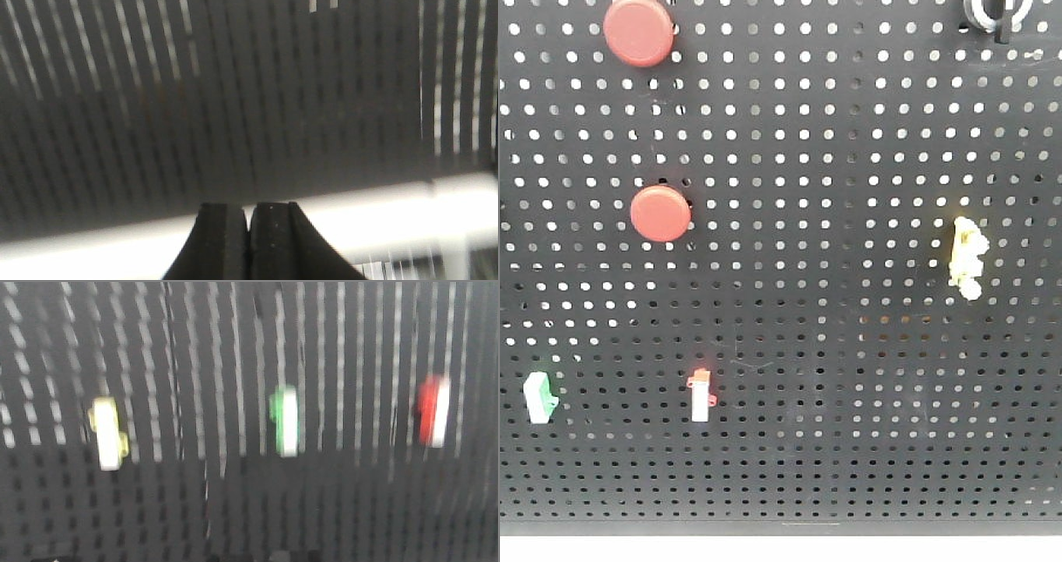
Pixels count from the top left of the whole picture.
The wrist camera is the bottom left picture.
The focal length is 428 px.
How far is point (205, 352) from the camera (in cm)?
30.5
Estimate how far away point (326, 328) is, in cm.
32.2
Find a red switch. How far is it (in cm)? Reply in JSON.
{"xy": [433, 411], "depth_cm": 34.4}
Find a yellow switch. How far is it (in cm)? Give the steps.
Position in the image: (108, 432)
Edges: (100, 396), (117, 469)
Apparent span = √((117 − 100)² + (469 − 396)²) = 75 px
Physical span ≈ 5.1 cm
Depth = focal length × physical span ÷ apparent span = 428 × 5.1 ÷ 75 = 29.1 cm
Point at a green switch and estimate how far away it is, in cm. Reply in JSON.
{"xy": [286, 419], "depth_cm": 31.3}
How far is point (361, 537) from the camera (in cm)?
36.6
